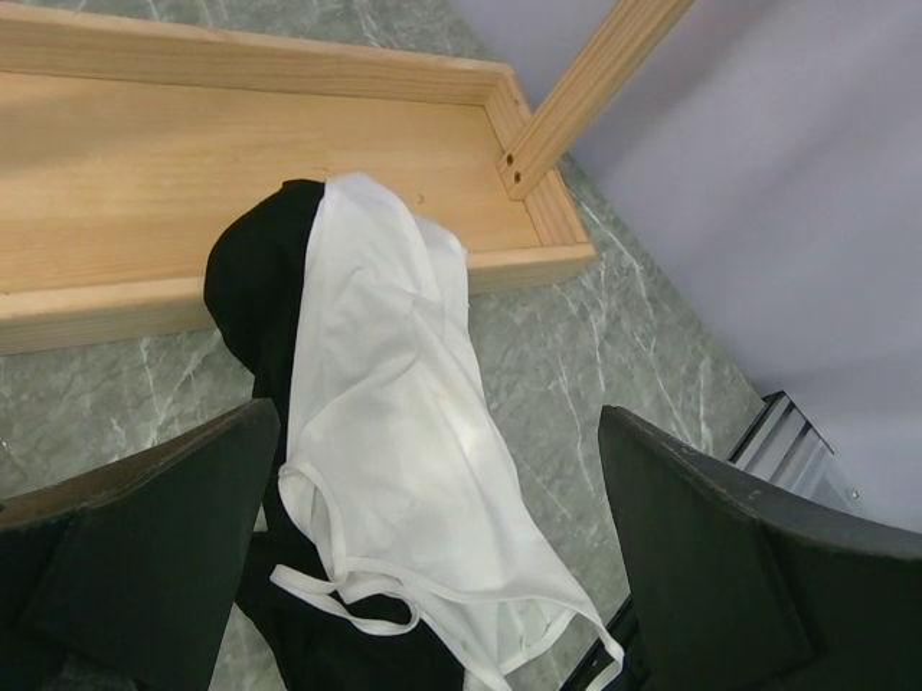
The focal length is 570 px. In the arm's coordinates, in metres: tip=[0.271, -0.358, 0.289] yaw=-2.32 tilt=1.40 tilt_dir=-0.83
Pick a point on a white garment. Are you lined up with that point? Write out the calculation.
White garment: at (398, 478)
Spot straight below the gripper: (275, 549)
Gap right in the image: about 0.070 m
Gap up in the image: about 0.050 m
Image right, in the arm's axes = (cos(yaw), sin(yaw)) = (cos(-2.32), sin(-2.32)) = (-0.681, -0.732)
Image up, in the arm's axes = (-sin(yaw), cos(yaw)) = (0.732, -0.681)
Move = gap right * image right + gap up * image up = 0.070 * (-0.681, -0.732) + 0.050 * (0.732, -0.681) = (-0.011, -0.085) m
Goal = tip + move = (0.271, -0.358) + (-0.011, -0.085) = (0.260, -0.443) m
Distance to move = sqrt((-0.011)^2 + (-0.085)^2) = 0.086 m
Lined up (within 0.02 m)? 0.086 >= 0.02, so no
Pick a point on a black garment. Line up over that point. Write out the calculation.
Black garment: at (254, 277)
Spot straight below the gripper: (275, 549)
Gap right in the image: about -0.048 m
Gap up in the image: about 0.157 m
Image right, in the arm's axes = (cos(yaw), sin(yaw)) = (cos(-2.32), sin(-2.32)) = (-0.681, -0.732)
Image up, in the arm's axes = (-sin(yaw), cos(yaw)) = (0.732, -0.681)
Move = gap right * image right + gap up * image up = -0.048 * (-0.681, -0.732) + 0.157 * (0.732, -0.681) = (0.148, -0.072) m
Goal = tip + move = (0.271, -0.358) + (0.148, -0.072) = (0.419, -0.430) m
Distance to move = sqrt(0.148^2 + (-0.072)^2) = 0.165 m
Already lined up (within 0.02 m)? 0.165 >= 0.02, so no
